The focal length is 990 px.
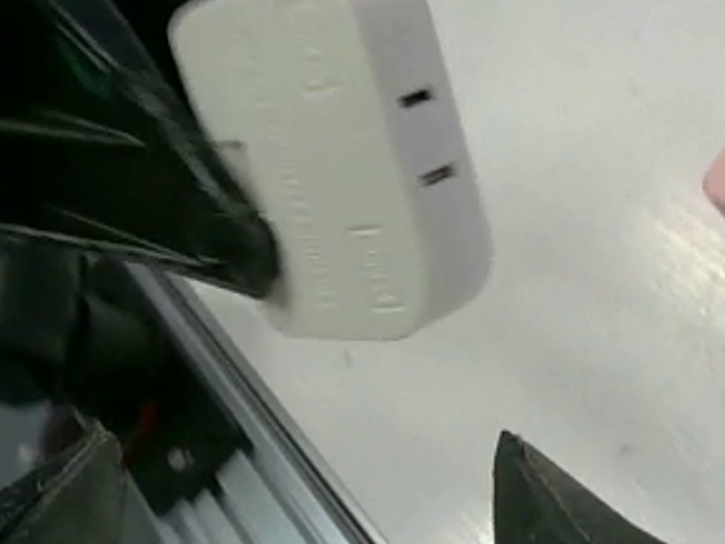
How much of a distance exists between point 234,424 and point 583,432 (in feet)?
0.67

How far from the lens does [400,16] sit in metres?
0.16

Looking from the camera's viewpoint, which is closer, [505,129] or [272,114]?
[272,114]

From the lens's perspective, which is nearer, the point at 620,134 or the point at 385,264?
the point at 385,264

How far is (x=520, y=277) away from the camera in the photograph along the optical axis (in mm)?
480

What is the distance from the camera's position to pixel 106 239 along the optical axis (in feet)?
0.67

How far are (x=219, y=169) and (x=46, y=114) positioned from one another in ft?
0.15

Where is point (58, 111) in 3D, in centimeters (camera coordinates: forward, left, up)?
(20.4, 6.3, 3.3)

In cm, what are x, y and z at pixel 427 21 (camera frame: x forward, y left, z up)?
(15.9, -1.0, 4.0)

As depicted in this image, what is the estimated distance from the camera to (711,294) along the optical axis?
0.42 m

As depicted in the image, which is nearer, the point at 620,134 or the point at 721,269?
the point at 721,269

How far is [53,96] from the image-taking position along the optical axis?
0.20 metres

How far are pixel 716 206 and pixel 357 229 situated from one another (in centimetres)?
29.3

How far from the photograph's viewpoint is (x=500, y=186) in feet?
1.67

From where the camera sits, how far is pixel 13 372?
0.50 metres

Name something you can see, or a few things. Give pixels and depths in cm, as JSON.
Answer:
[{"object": "adapter", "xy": [339, 141], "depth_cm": 16.3}]

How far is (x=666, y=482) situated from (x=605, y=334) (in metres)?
0.07

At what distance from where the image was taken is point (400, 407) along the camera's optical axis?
492 millimetres
